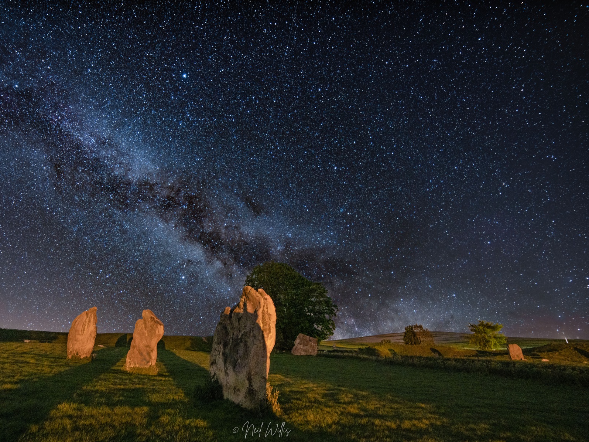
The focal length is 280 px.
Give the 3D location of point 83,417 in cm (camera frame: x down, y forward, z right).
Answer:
(517, 649, -550)

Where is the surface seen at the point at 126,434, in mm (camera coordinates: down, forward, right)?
(4915, 5792, -3848)

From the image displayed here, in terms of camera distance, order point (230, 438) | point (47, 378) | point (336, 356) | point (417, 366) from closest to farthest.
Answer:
point (230, 438)
point (47, 378)
point (417, 366)
point (336, 356)

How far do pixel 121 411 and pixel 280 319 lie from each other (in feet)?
116

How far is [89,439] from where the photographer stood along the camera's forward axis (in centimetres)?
533

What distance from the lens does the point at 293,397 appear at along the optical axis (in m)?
11.2

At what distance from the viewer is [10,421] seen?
5598mm

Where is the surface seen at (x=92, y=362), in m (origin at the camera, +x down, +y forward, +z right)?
(9.55, 16.65, -13.44)

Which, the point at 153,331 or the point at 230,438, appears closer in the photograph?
the point at 230,438

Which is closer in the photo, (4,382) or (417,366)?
(4,382)

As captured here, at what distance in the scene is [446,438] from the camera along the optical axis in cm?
782

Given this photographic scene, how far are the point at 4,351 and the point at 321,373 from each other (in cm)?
2206

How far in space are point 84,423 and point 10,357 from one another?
47.1 ft

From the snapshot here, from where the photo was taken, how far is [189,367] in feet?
61.5

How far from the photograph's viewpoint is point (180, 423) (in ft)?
22.4

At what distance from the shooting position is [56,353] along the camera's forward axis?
19.1m

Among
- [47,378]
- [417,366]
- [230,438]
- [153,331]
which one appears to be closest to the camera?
[230,438]

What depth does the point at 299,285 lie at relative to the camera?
146 feet

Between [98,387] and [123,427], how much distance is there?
5.18 metres

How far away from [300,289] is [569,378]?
29.6 metres

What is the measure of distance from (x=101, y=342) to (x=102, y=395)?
4133 centimetres

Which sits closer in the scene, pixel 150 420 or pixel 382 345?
pixel 150 420

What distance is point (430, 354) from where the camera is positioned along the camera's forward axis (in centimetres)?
3969
